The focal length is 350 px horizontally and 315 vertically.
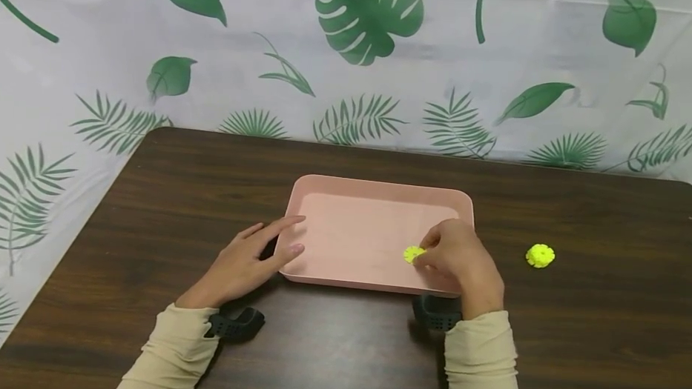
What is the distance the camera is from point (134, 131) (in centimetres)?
64.7

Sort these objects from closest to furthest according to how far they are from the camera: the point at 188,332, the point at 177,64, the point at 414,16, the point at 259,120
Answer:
the point at 188,332 < the point at 414,16 < the point at 177,64 < the point at 259,120

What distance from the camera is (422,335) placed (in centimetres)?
43.5

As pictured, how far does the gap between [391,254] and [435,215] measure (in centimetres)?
11.4

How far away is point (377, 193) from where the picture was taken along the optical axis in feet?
1.94

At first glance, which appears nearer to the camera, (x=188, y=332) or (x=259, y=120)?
(x=188, y=332)

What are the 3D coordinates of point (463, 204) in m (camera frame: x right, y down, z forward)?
(0.178, 0.017, 0.527)

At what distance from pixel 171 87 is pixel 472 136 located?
52.3cm

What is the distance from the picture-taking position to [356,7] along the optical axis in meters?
0.51

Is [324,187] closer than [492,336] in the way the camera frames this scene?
No

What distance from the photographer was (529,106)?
0.59 meters

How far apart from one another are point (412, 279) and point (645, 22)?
506 mm

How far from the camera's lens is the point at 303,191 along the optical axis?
58.3cm

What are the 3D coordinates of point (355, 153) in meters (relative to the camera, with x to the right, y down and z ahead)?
(0.020, -0.086, 0.682)

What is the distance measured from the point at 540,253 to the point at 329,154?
1.324ft

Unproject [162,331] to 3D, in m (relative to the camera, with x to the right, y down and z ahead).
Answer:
(-0.197, 0.165, 0.383)

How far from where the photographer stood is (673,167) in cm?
66.0

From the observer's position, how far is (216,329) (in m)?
0.40

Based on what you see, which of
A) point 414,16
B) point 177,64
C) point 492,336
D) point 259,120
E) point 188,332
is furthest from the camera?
point 259,120

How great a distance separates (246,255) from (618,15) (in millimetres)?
610

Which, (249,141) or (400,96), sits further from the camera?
(249,141)

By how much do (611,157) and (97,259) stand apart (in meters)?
0.89

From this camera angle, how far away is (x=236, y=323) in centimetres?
41.0
